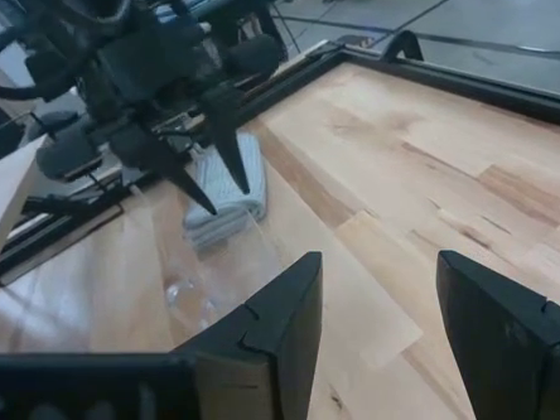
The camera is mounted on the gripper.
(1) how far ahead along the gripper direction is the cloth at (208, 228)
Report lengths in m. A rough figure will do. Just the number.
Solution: 0.32
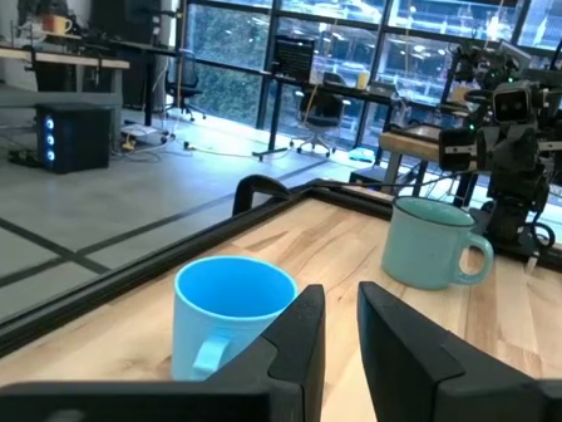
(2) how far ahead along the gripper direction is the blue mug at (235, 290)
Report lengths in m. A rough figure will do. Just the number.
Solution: 0.20
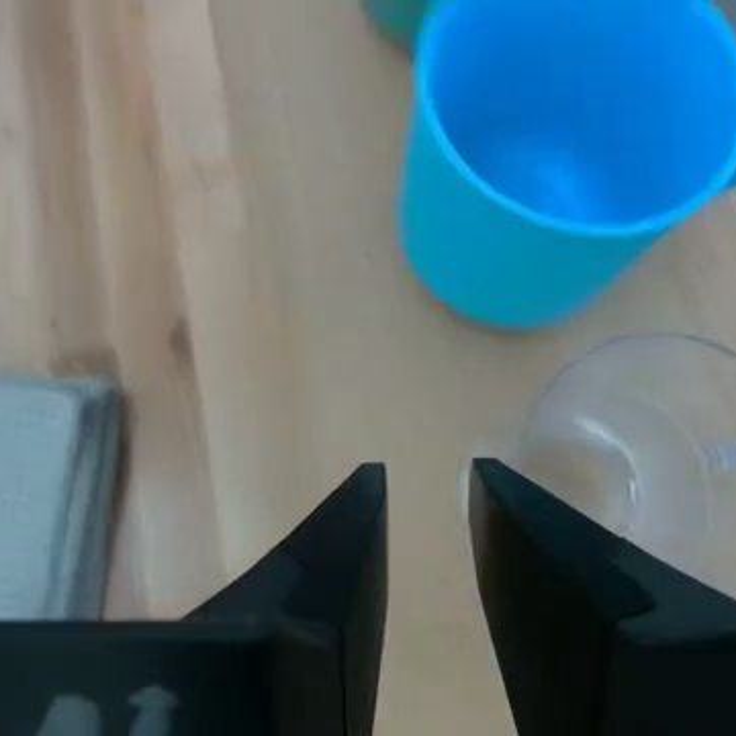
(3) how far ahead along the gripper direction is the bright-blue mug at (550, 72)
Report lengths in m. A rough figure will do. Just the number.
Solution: 0.13
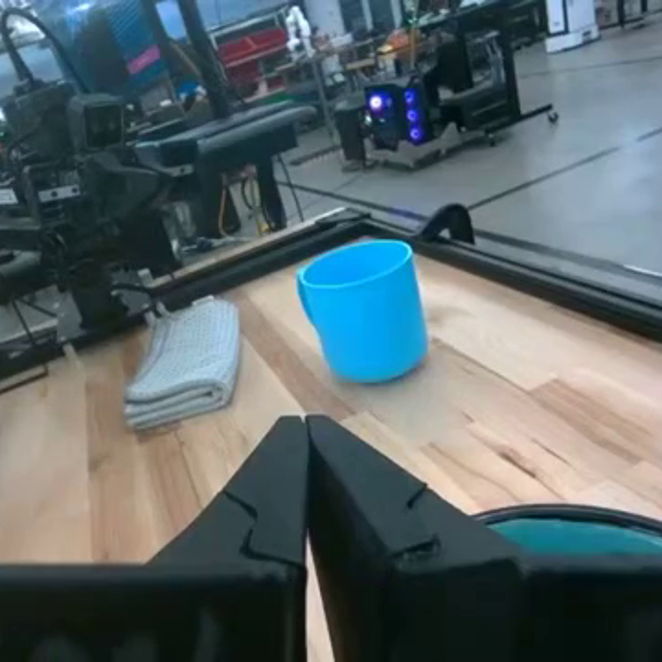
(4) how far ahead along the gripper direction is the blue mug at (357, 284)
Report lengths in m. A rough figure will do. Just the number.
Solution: 0.31
